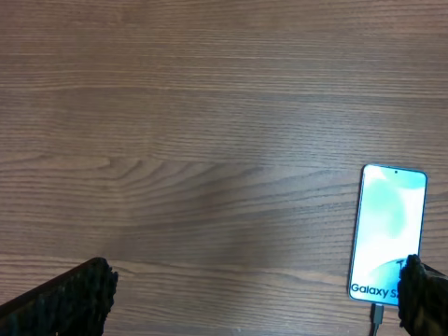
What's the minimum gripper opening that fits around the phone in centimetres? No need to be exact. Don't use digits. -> eight centimetres
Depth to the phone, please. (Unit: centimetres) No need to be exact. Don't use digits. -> thirty-five centimetres
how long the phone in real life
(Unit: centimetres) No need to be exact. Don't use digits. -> sixteen centimetres
